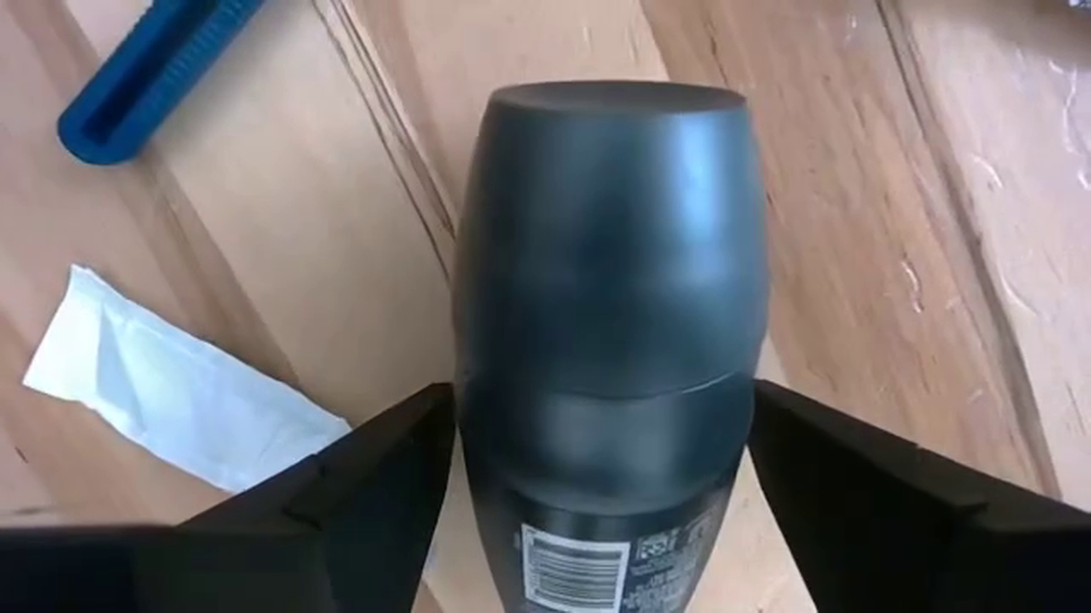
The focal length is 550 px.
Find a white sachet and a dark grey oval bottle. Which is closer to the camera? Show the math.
White sachet: at (171, 383), depth ≈ 10.9 cm
Dark grey oval bottle: at (606, 256), depth ≈ 6.5 cm
Depths: 6.5 < 10.9
Answer: dark grey oval bottle
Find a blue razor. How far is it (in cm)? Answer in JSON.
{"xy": [154, 77], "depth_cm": 8.9}
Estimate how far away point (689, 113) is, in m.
0.063
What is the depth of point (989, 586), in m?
0.054
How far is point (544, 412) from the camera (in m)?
0.072
